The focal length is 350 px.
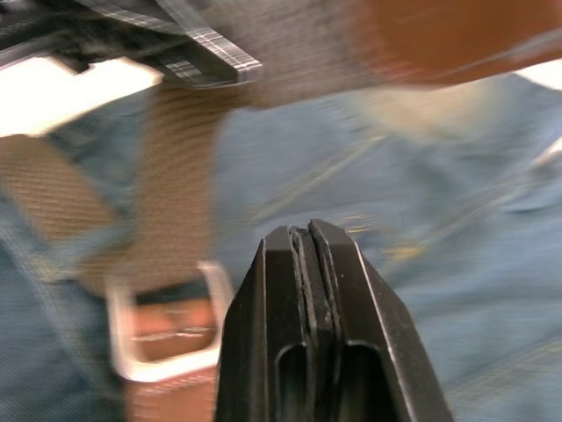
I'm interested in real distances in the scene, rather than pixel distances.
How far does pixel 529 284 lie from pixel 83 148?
0.24 metres

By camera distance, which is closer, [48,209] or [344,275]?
[344,275]

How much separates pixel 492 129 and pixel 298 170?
0.13 metres

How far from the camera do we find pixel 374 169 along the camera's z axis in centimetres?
20.1

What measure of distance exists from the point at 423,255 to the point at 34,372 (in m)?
0.17

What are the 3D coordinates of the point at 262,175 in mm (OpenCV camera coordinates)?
(-11, -18, 194)

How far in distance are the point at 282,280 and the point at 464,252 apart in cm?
12.9

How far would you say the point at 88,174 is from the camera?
18.5 centimetres

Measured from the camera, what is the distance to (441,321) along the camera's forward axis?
0.14 meters

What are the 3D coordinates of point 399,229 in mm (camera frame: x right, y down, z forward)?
(59, 11, 173)

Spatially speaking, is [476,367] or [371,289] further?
[476,367]

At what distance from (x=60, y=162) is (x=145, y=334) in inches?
4.72

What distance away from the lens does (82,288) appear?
155 mm

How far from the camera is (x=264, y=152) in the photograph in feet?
0.66

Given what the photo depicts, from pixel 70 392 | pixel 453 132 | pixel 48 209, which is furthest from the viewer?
pixel 453 132

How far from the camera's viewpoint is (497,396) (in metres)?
0.13

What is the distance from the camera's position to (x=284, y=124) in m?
0.21

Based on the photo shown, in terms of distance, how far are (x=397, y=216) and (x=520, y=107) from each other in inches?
5.10

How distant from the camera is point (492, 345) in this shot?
0.14 m

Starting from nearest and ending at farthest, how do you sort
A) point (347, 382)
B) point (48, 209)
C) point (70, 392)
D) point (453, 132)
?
point (347, 382), point (70, 392), point (48, 209), point (453, 132)

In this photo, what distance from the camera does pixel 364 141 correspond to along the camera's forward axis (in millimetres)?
211

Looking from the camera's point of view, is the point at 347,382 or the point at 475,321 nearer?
the point at 347,382

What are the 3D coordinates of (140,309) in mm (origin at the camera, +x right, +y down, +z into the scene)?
(-56, 40, 136)
